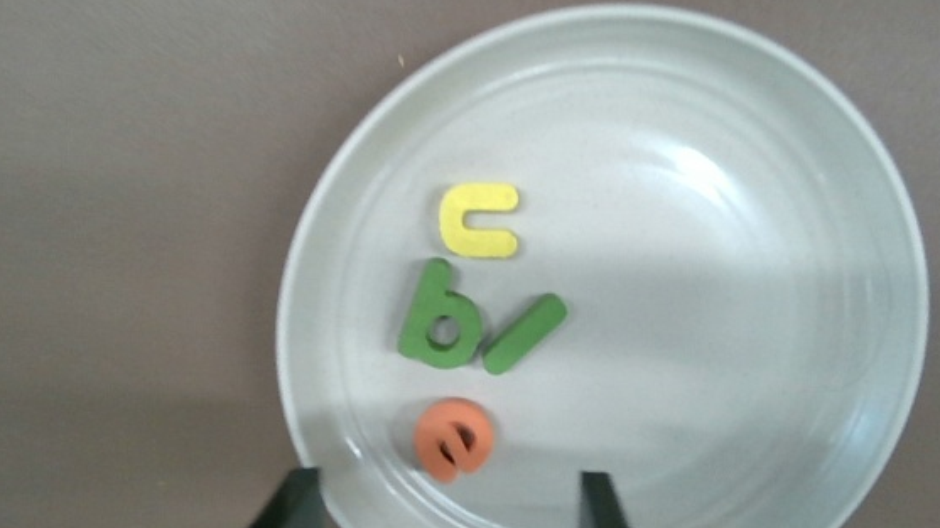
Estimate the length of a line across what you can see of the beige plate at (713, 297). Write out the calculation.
Actual size ~ 19.9 cm
Edge pixels: (284, 409), (913, 215)
Size in the image = sqrt((913 - 284)**2 + (409 - 215)**2) = 658 px
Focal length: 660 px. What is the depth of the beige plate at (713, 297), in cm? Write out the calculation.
Distance from the camera = focal length * actual size / size in the image = 660 * 19.9 / 658 = 20.0 cm
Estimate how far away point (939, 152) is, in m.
0.220
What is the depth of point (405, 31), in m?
0.199
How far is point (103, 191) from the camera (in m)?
0.199
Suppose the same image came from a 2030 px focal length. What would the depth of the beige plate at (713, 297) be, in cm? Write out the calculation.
Distance from the camera = focal length * actual size / size in the image = 2030 * 19.9 / 658 = 61.4 cm
